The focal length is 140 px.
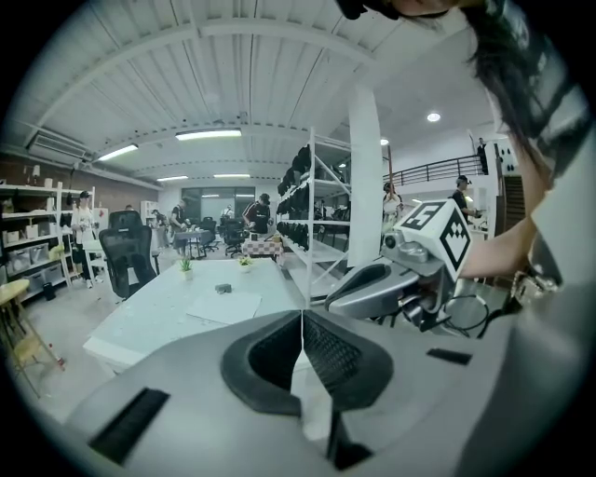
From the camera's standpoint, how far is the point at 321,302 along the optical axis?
1.639 metres

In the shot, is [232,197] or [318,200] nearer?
[318,200]

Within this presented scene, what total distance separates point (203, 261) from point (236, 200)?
453.2 centimetres

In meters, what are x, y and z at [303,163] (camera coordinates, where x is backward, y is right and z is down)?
(-1.352, 0.051, -0.786)

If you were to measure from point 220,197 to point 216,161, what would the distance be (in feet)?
4.211

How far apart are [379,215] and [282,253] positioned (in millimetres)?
1631

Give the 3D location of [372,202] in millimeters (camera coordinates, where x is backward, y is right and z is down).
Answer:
(-1291, 751, -368)

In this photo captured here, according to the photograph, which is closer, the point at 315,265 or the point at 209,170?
the point at 315,265

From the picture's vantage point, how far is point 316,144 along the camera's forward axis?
1.356 meters

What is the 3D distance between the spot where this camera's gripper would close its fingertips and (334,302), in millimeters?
52

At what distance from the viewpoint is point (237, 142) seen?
289.9 centimetres

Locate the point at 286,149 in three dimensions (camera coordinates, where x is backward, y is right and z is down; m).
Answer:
(-3.457, -0.325, -2.461)

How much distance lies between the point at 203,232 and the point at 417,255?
4006mm

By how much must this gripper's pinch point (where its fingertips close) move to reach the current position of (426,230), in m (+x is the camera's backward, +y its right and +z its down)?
(-0.004, 0.124, -0.062)

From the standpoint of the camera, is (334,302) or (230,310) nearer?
(334,302)

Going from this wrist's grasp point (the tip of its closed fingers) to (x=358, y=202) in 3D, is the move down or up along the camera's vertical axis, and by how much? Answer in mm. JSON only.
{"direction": "up", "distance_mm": 428}

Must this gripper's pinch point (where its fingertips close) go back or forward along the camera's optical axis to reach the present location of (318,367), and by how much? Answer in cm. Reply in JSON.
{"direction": "back", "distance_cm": 3.1}

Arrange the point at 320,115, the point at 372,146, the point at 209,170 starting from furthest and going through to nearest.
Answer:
1. the point at 209,170
2. the point at 320,115
3. the point at 372,146

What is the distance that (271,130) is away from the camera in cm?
241.7

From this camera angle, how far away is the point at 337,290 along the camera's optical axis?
0.167 meters

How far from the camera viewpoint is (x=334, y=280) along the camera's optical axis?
6.400 ft

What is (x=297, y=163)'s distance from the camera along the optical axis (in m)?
1.547

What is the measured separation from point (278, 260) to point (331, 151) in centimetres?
188.8

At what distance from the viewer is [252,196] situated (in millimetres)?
4868

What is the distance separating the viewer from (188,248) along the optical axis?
12.362 feet

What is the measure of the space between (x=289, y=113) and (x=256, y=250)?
2527 mm

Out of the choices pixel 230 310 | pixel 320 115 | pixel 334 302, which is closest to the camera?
pixel 334 302
